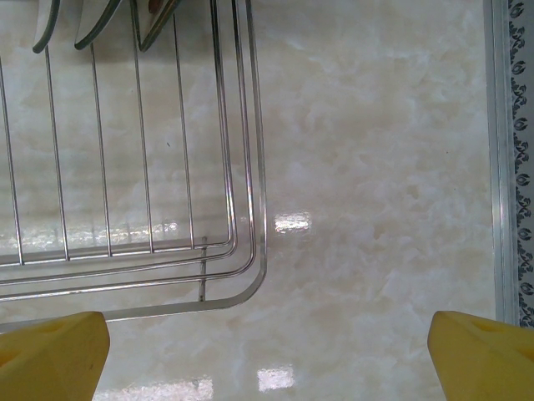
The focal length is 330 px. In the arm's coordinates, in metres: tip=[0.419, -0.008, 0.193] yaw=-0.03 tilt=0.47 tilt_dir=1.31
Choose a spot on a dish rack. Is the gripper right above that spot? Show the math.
Dish rack: at (121, 227)
Where the gripper would land: (241, 248)
Offset right in the picture ~ -0.096 m
Offset up in the picture ~ 0.017 m
Picture right, in the arm's axes = (cos(yaw), sin(yaw)) = (cos(-0.03), sin(-0.03)) = (1.000, -0.030)
Picture up, in the arm's axes = (-sin(yaw), cos(yaw)) = (0.030, 1.000)
Move = offset right * picture right + offset up * picture up = -0.096 * (1.000, -0.030) + 0.017 * (0.030, 1.000) = (-0.095, 0.020) m
New position = tip + move = (0.419, -0.008) + (-0.095, 0.020) = (0.324, 0.012) m
Length of the move = sqrt((-0.095)**2 + 0.020**2) = 0.097 m
Lined up (within 0.02 m)? 0.097 >= 0.02, so no
